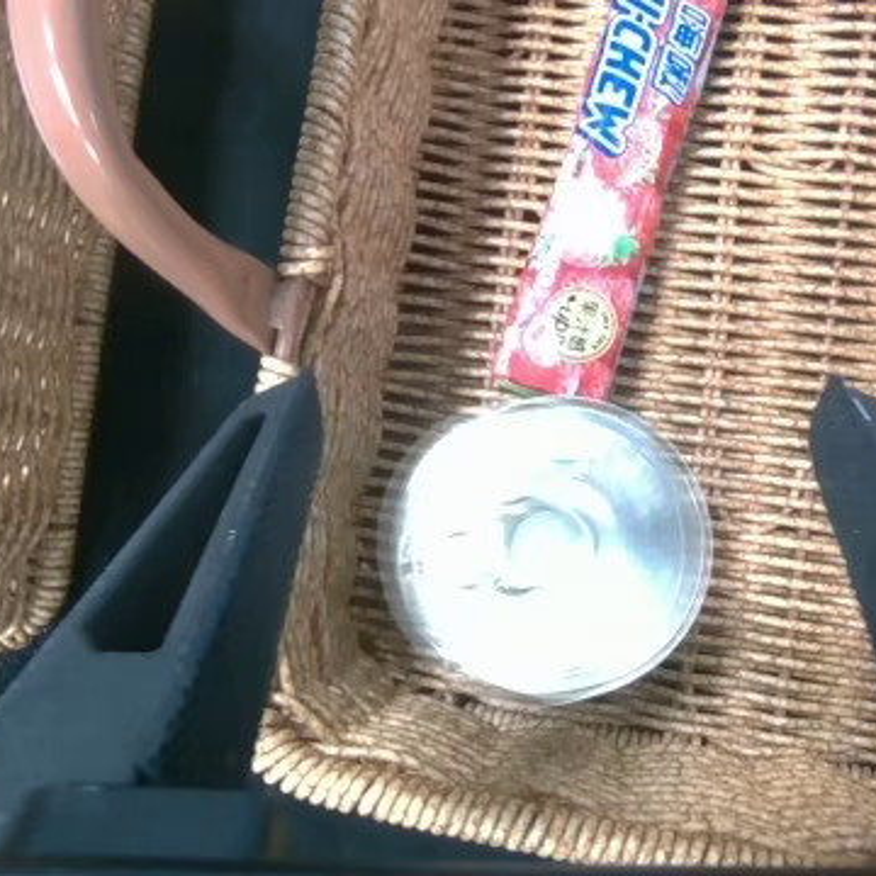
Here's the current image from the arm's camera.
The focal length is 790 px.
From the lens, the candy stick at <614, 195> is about 20.2 centimetres away.
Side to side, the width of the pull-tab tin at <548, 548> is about 7.2 centimetres.
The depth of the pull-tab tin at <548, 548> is 17.7 centimetres.
